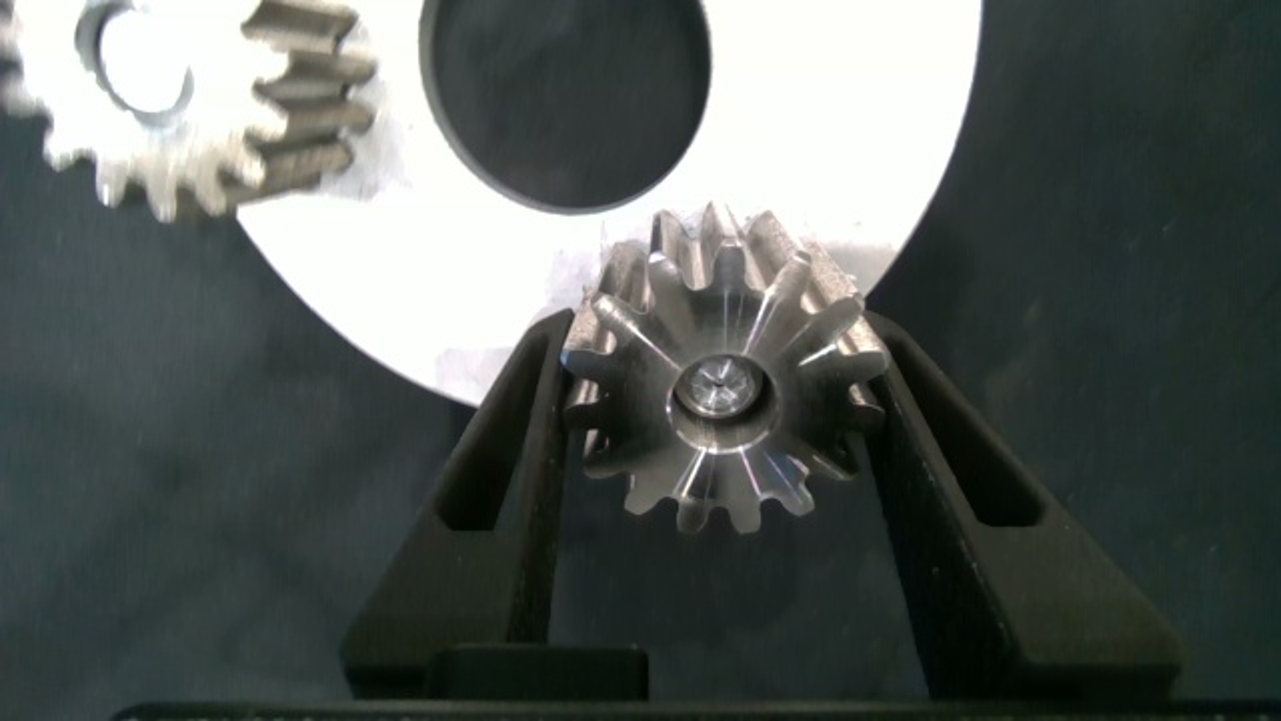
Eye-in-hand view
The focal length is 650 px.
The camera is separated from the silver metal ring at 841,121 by 114 millimeters.
